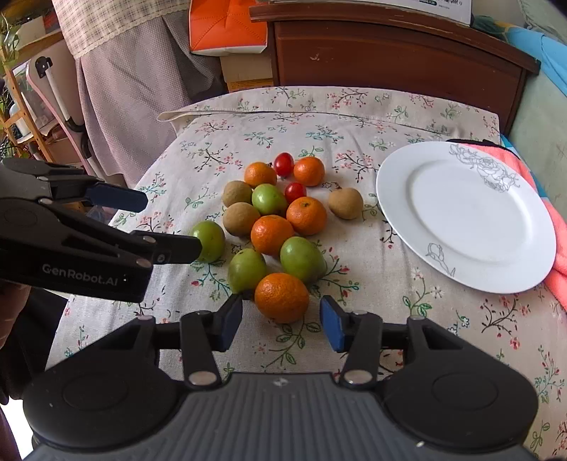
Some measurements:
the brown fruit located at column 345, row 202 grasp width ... 1.1 in
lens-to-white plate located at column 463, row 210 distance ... 8.1 in
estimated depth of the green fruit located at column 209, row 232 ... 7.6 in
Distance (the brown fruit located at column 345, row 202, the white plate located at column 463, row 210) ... 4.8 in
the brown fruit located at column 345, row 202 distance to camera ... 8.0 in
